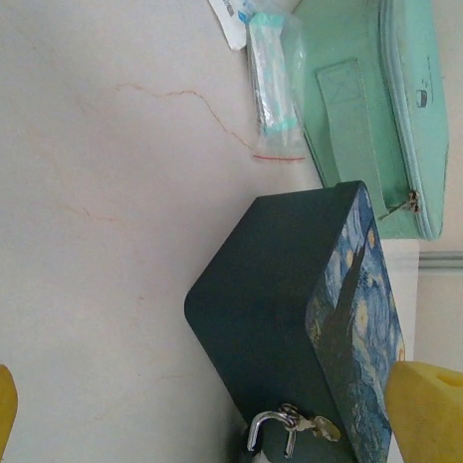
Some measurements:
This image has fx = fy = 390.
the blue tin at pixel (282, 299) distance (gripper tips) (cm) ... 10.0
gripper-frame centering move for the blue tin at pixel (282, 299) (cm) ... 4.0 right, 3.4 down
